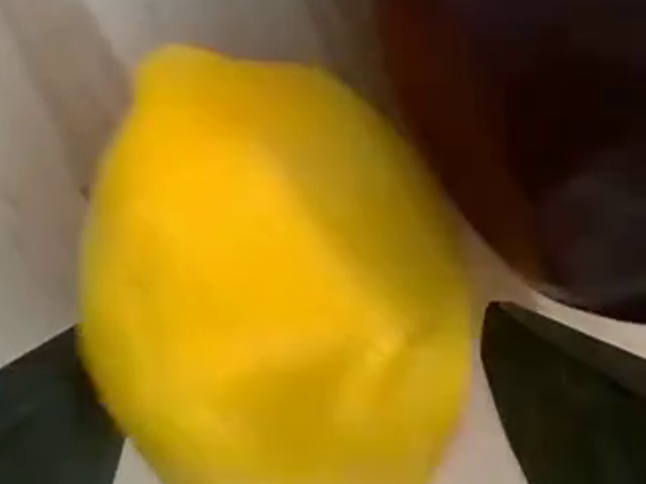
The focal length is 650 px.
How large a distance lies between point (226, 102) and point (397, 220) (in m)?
0.03

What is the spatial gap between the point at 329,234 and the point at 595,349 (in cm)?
4.0

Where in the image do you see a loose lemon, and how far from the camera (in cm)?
[280, 291], 7.6 cm

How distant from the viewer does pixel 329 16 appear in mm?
99

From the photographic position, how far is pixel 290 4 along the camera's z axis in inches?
3.88

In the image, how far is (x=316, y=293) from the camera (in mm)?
77

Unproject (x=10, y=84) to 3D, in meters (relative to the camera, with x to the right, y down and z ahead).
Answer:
(-0.051, -0.025, 0.100)

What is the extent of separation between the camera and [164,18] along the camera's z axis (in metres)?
0.10

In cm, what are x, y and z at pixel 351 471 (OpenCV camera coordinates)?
(0.3, 2.8, 8.2)

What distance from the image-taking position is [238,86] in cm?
8.1

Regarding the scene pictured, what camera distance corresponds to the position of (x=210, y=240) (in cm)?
7.5

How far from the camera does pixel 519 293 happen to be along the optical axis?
11.3 centimetres

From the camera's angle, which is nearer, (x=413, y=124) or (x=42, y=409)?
(x=42, y=409)

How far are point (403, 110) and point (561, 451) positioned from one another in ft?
0.17

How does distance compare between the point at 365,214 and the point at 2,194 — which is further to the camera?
the point at 2,194

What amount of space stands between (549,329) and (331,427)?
37mm

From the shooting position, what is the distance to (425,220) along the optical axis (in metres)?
0.09

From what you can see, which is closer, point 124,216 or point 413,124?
point 124,216
